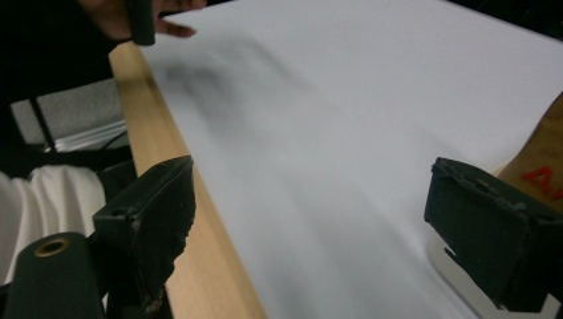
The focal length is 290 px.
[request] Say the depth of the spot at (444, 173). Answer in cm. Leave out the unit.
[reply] 8.4
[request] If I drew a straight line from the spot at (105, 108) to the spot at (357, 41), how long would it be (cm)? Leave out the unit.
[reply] 128.8
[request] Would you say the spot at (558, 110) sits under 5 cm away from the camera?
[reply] No.
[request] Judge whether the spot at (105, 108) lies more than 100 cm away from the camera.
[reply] Yes.
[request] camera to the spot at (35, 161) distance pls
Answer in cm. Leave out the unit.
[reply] 34.0
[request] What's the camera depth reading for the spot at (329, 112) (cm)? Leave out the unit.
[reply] 31.9
